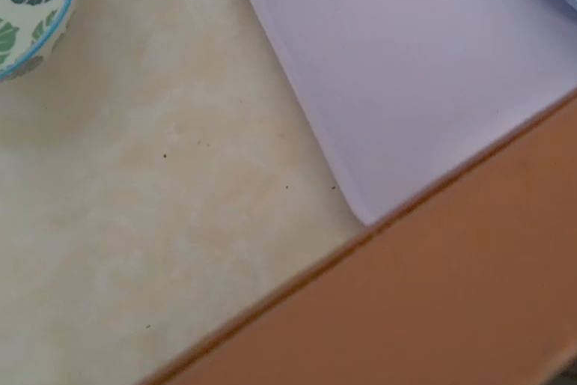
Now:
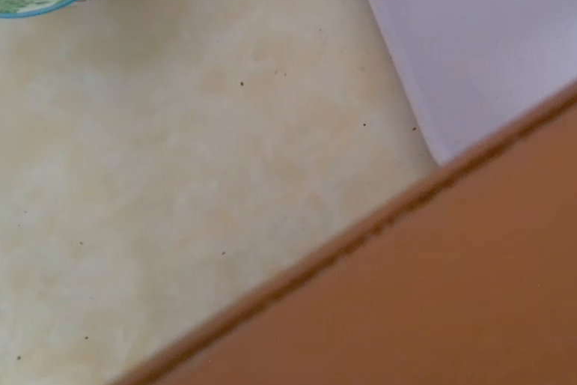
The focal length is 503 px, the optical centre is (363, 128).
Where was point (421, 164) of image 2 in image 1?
[341, 219]
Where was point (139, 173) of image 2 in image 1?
[55, 253]
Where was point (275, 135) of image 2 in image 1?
[199, 204]
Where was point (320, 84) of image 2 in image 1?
[241, 152]
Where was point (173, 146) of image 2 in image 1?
[92, 222]
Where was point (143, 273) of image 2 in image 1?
[58, 358]
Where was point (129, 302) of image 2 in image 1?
out of view
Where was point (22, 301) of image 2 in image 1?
out of view
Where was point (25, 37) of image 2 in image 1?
out of view
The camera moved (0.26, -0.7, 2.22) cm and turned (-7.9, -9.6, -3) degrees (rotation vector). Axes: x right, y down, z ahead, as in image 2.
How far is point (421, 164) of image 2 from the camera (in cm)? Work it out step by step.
Match in image 1: (341, 219)
Lens distortion: small, but non-square pixels can throw off triangulation
Depth by eye: about 25.2 cm
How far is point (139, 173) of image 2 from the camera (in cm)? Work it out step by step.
Match in image 1: (55, 253)
Lens distortion: small, but non-square pixels can throw off triangulation
Depth by eye: about 25.7 cm
